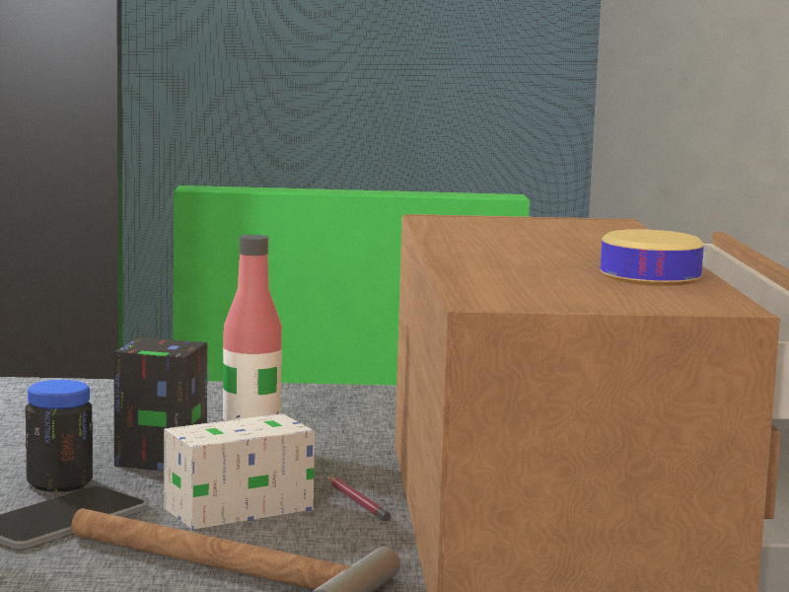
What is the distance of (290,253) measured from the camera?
11.038 ft

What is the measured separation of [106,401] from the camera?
1826 millimetres

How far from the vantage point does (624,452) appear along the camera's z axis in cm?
118.0

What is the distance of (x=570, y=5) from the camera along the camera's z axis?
16.756 ft

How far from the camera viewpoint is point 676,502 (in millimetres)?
1190

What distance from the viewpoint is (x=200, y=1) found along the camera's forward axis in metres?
4.408

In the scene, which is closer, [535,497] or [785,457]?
[535,497]

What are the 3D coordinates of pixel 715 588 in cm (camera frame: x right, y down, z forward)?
(24.9, 22.6, 120.6)

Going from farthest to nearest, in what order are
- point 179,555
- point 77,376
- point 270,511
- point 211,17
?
1. point 211,17
2. point 77,376
3. point 270,511
4. point 179,555

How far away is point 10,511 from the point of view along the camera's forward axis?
1415 mm

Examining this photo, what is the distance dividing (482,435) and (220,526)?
351 mm

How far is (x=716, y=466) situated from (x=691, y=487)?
25 mm

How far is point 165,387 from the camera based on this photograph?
5.101 ft

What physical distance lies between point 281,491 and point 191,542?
5.90 inches

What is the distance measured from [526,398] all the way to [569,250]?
31.2cm

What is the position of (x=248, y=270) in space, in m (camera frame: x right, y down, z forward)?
(-0.149, -0.026, 1.586)

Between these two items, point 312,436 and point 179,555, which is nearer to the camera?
point 179,555

